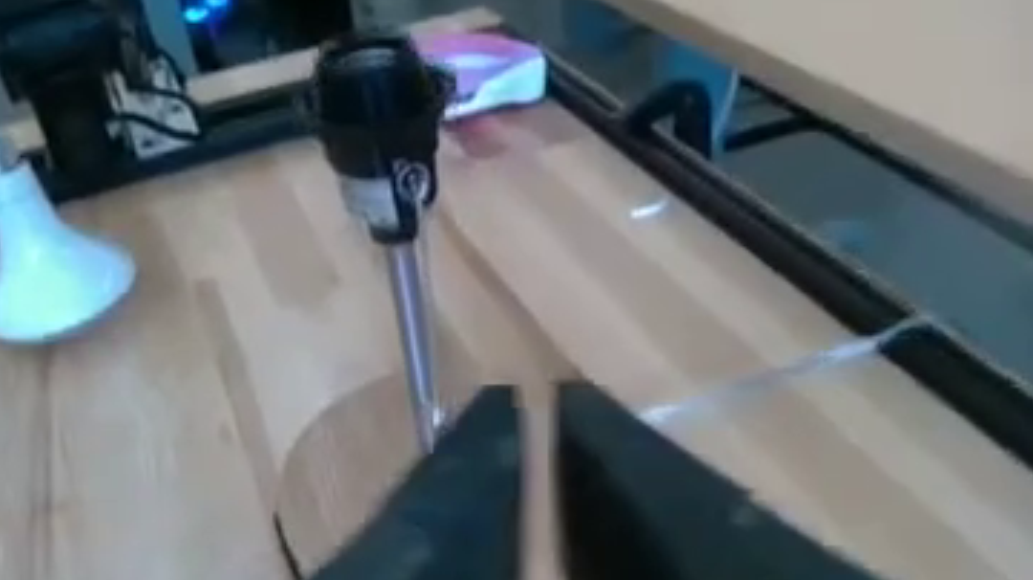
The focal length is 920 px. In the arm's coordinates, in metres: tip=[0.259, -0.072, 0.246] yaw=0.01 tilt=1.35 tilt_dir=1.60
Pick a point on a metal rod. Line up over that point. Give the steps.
Metal rod: pixel (408, 277)
Going straight down, the gripper lands: below the image
Offset right in the image ≈ -0.042 m
Offset up in the image ≈ 0.205 m
Image right, in the arm's axes = (cos(yaw), sin(yaw)) = (cos(0.01), sin(0.01)) = (1.000, 0.010)
Image up, in the arm's axes = (-sin(yaw), cos(yaw)) = (-0.010, 1.000)
Move = offset right · image right + offset up · image up = -0.042 · (1.000, 0.010) + 0.205 · (-0.010, 1.000) = (-0.044, 0.205) m
Target = tip + move = (0.259, -0.072) + (-0.044, 0.205) = (0.215, 0.133) m
Length of the move = √((-0.044)² + 0.205²) = 0.210 m
Lined up already (within 0.02 m)? 0.210 ≥ 0.02, so no
